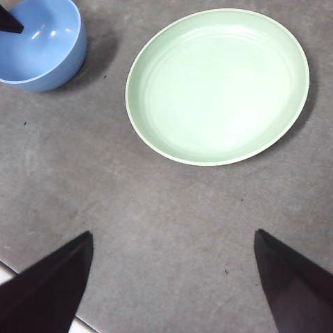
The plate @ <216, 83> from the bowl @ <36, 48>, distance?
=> Approximately 10.6 inches
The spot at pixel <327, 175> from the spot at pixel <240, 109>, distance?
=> Approximately 4.5 inches
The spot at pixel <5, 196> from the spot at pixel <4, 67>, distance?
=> Approximately 6.7 inches
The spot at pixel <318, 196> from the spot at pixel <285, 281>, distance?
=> Approximately 9.2 inches
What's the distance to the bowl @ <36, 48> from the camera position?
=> Approximately 17.9 inches
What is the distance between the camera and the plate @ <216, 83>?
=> Approximately 14.4 inches
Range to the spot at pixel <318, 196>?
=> Approximately 11.8 inches
